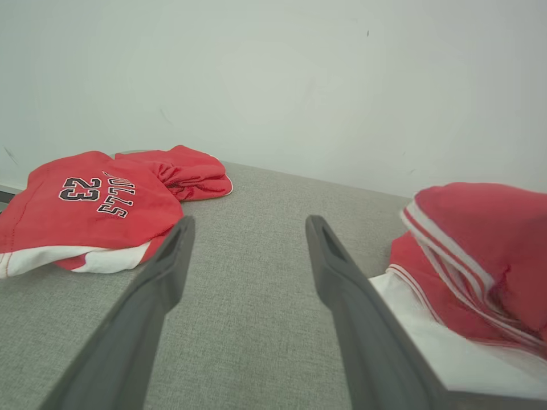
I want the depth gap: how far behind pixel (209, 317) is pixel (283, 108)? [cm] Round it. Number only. 40
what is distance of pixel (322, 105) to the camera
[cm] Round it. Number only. 59
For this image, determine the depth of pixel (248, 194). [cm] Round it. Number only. 37
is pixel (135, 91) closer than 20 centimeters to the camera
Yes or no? no
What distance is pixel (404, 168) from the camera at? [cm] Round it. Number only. 64
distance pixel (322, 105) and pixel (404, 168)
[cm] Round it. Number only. 23
